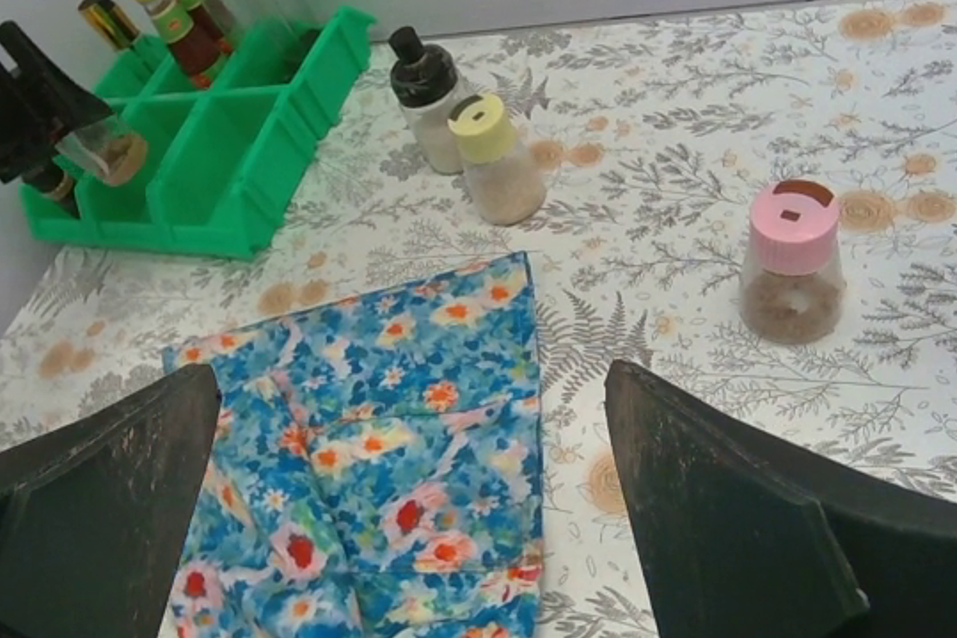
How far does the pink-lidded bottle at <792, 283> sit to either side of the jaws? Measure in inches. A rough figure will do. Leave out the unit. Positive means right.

9

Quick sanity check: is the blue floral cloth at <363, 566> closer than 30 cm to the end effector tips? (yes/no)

no

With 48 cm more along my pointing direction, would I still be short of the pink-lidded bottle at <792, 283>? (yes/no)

no

